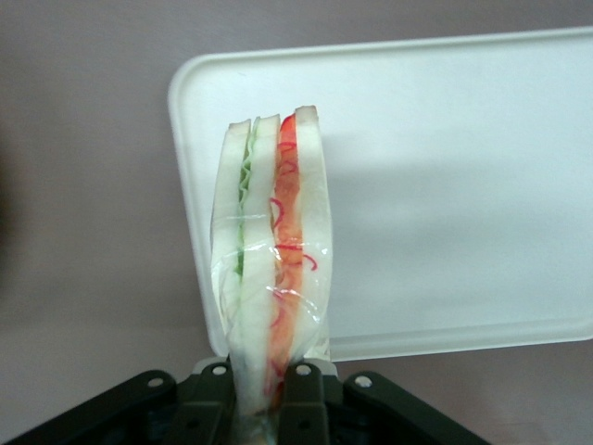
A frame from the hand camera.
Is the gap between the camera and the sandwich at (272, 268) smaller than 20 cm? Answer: Yep.
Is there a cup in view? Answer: No, there is no cup in view.
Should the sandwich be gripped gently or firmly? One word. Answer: Gently
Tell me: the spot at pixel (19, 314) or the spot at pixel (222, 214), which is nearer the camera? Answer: The spot at pixel (222, 214).
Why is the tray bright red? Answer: The tray isn't red; it's white.
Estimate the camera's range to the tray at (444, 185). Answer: Approximately 29.5 cm.
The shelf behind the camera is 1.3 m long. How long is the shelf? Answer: The shelf is 1.3 m long.
